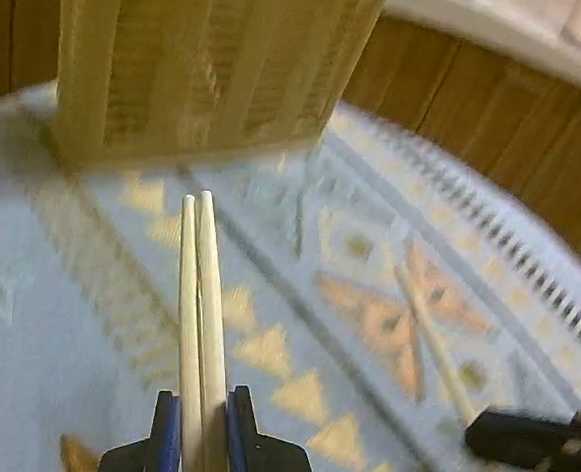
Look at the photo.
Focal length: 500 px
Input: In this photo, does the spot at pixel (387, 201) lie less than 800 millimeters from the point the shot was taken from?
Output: Yes
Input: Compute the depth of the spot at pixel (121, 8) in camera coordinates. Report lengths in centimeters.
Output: 20.5 centimeters
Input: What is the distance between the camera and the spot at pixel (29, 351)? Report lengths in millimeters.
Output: 184 millimeters
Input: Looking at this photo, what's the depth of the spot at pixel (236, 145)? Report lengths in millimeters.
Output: 312 millimeters
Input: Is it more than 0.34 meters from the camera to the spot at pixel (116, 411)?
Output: No
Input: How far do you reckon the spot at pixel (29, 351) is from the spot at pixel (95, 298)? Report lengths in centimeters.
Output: 4.1 centimeters
